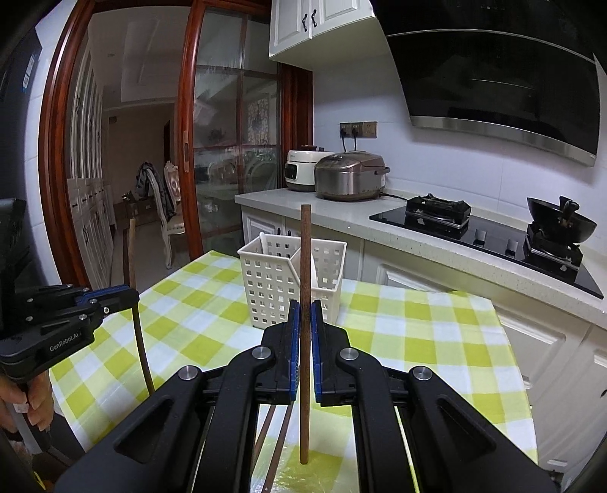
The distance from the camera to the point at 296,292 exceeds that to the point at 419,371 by 27 cm.
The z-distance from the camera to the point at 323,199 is 103 cm.
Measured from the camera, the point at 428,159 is 95 cm away.
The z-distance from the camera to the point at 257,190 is 148 cm.
